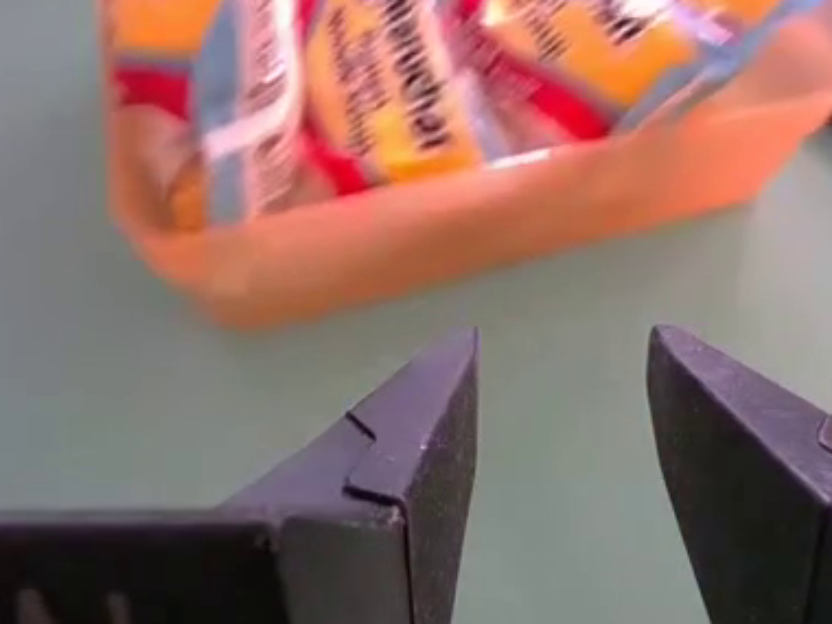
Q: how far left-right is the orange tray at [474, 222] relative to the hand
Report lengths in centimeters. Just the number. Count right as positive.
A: -2.4
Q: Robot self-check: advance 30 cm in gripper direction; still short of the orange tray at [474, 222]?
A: No
